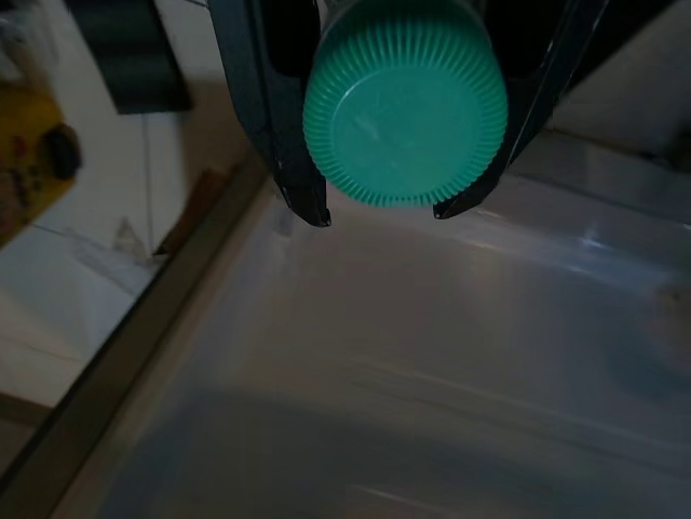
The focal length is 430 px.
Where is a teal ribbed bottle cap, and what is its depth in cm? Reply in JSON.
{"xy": [406, 96], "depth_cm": 6.3}
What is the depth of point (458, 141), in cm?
6.8
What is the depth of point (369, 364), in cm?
27.4
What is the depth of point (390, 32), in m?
0.060
